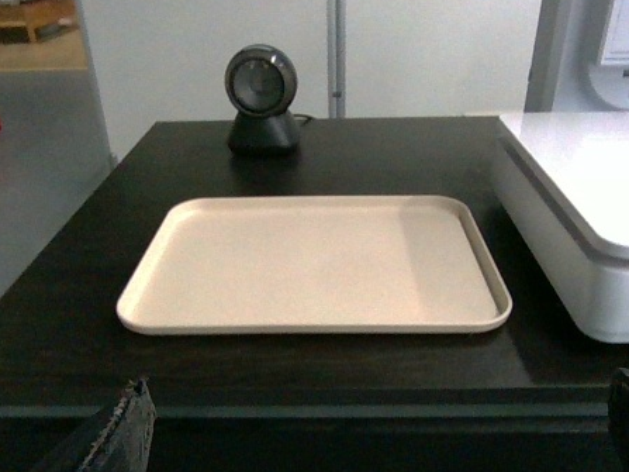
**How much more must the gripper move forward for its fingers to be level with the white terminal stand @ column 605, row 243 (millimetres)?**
233

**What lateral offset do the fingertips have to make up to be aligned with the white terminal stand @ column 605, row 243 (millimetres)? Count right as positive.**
+166

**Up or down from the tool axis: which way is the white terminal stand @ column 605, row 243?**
down

